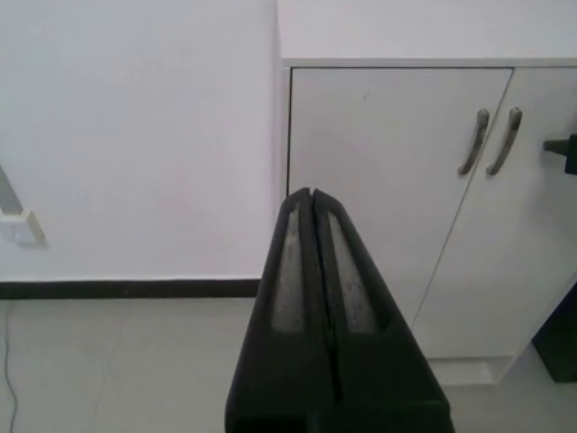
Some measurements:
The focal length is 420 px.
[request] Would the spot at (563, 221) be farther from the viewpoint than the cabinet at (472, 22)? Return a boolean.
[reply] True
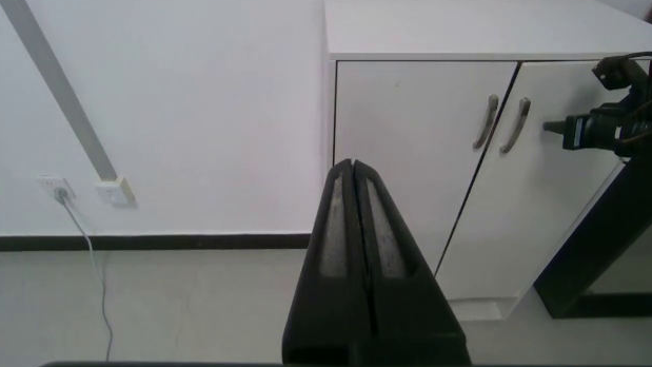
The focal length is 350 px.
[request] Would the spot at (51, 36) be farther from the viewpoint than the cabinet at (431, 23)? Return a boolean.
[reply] True
